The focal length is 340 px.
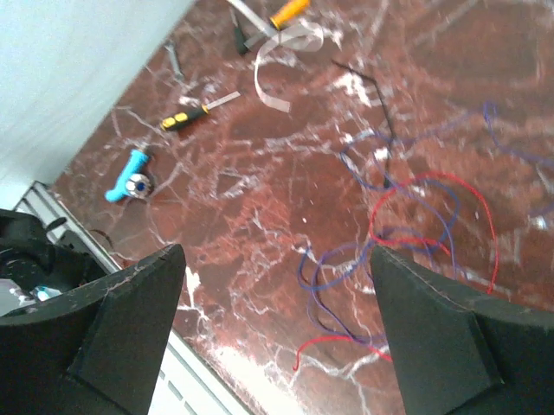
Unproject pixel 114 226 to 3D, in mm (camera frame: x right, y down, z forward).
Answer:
(-272, 28, 560)

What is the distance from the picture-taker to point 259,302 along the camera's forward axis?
15.73 inches

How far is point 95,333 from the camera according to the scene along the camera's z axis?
0.260 feet

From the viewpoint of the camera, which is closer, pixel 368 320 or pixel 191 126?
pixel 368 320

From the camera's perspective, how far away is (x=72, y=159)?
2.288ft

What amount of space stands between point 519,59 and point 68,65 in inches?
29.97

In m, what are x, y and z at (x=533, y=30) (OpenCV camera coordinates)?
(0.295, -0.208, 0.390)

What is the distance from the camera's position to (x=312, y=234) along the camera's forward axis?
1.331 feet

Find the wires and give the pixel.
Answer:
(407, 232)

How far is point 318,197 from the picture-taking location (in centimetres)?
42.2

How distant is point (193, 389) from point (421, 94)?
44.7 centimetres

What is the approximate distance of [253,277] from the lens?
0.416 m

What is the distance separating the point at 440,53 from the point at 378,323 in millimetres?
345

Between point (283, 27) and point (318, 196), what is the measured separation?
33.9 cm

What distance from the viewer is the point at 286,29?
57.4 cm

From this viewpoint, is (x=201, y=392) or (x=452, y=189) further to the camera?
(x=201, y=392)

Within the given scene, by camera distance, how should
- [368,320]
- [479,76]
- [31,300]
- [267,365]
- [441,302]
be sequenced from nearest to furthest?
[441,302] < [368,320] < [267,365] < [479,76] < [31,300]

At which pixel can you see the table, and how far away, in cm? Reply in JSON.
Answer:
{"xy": [286, 138], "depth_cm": 48.0}

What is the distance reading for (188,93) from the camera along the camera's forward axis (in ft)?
2.026
